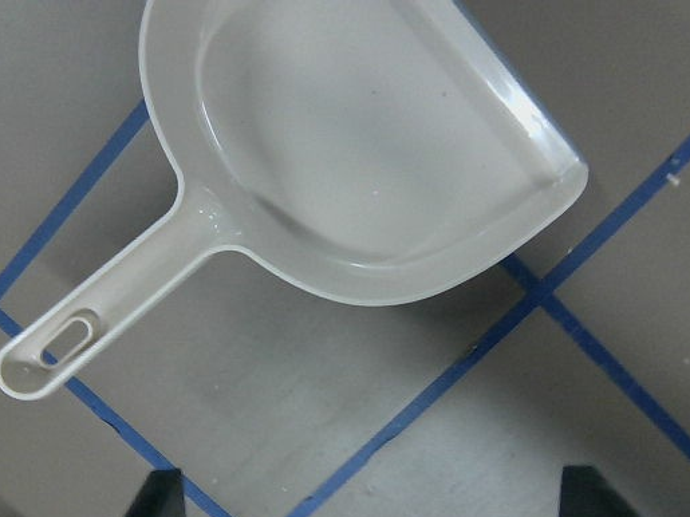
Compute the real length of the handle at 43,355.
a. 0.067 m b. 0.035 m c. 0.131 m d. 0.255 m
c. 0.131 m
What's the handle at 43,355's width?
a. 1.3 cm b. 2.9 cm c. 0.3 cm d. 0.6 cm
b. 2.9 cm
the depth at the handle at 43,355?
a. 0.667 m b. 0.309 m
b. 0.309 m
